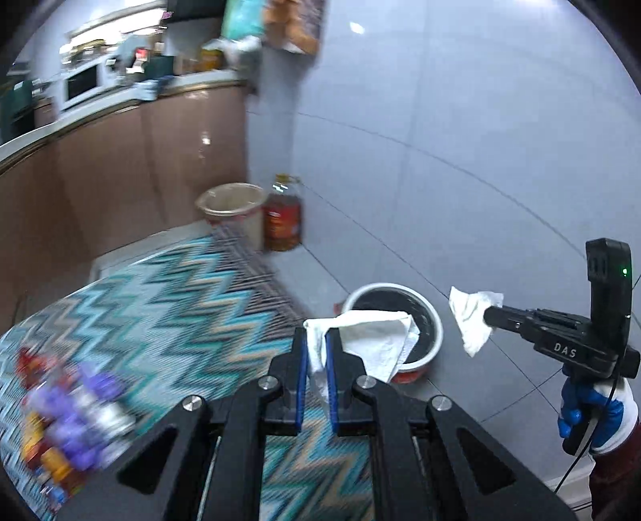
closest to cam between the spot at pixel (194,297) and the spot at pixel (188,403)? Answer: The spot at pixel (188,403).
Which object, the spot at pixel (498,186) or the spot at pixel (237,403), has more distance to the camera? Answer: The spot at pixel (498,186).
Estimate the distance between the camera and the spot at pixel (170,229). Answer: 106.7 centimeters.
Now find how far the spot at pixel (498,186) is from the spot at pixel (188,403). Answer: 53.2 centimeters.
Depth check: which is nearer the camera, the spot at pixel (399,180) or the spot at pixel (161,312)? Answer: The spot at pixel (161,312).
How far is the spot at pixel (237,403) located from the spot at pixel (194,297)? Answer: 26.4 centimeters.
